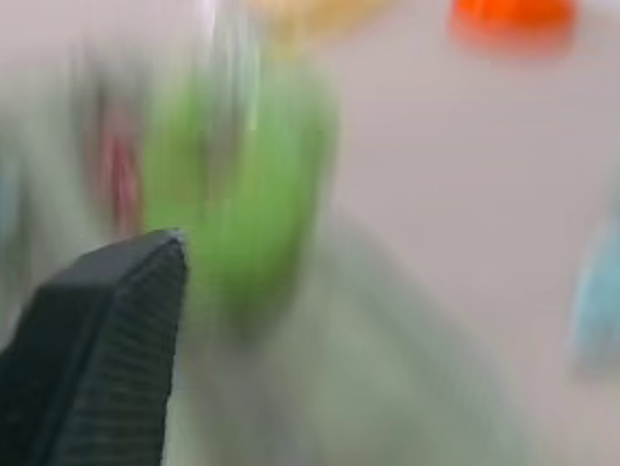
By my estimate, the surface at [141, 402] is 0.085 m from the camera.
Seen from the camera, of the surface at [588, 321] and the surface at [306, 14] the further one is the surface at [306, 14].
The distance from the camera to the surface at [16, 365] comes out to 0.071 m.
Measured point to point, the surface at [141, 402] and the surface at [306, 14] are 0.597 m apart.
